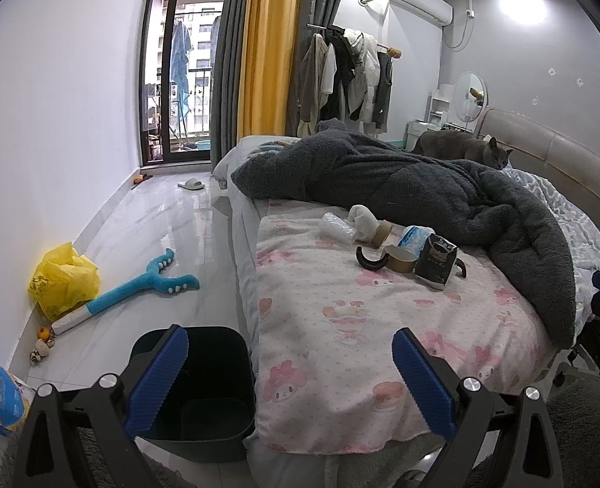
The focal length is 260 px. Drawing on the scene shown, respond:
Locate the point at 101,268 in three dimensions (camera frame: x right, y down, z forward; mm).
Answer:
(-896, 98, 903)

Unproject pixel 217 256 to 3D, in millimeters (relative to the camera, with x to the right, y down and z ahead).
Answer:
(-359, 53, 1079)

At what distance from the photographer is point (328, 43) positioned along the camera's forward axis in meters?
1.496

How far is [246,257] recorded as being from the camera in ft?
1.686

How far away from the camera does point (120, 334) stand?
0.655 meters

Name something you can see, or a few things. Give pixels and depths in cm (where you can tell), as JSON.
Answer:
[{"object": "dark bin", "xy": [202, 391], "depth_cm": 51.1}, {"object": "black tissue pack", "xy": [436, 261], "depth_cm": 34.3}, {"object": "clothes rack", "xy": [348, 76], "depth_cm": 169.9}, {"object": "yellow plastic bag", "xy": [64, 279]}, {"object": "blue plush toy", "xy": [143, 286], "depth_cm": 82.8}]

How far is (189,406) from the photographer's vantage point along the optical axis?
49.6 centimetres

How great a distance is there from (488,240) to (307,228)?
422 mm

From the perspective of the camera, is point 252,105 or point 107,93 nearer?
point 107,93

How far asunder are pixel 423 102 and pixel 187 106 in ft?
9.041

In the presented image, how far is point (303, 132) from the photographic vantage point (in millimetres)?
1912

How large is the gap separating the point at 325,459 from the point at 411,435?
0.090 m

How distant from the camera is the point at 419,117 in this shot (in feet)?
7.620

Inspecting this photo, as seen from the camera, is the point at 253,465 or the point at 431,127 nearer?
the point at 253,465

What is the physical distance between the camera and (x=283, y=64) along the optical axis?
1.667 m

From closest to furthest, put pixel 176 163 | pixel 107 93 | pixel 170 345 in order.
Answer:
1. pixel 170 345
2. pixel 107 93
3. pixel 176 163

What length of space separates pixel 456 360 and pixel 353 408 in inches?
5.16

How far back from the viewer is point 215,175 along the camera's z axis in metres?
1.465
